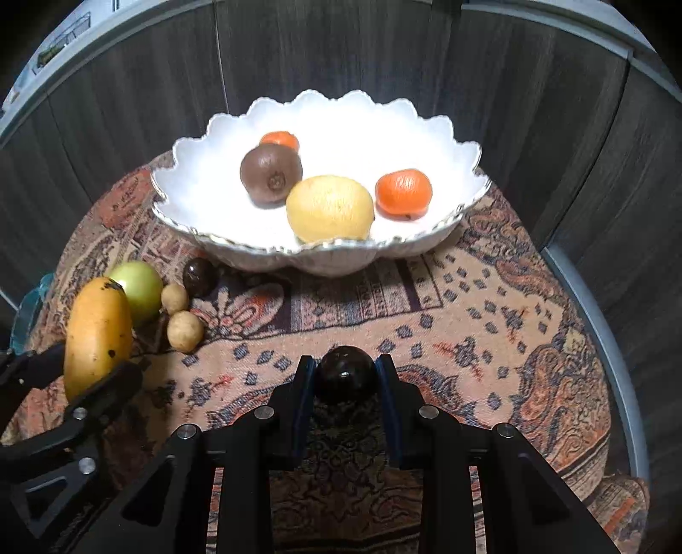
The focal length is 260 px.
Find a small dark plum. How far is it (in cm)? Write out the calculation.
Pixel: (346, 373)
Edge pixels: (341, 346), (347, 401)
Apparent span = √((347 - 341)² + (401 - 346)²) = 55 px
Physical span ≈ 2.4 cm
Distance from the camera = focal length · physical span / apparent span = 260 · 2.4 / 55 = 11.3 cm
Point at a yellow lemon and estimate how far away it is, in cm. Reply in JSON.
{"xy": [325, 206], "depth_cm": 15.3}
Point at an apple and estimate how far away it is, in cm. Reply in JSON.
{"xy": [140, 281], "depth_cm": 14.0}
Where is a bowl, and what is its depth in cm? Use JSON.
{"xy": [354, 137], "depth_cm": 27.7}
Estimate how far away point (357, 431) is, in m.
0.129
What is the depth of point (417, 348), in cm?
15.8
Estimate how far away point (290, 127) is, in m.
0.272
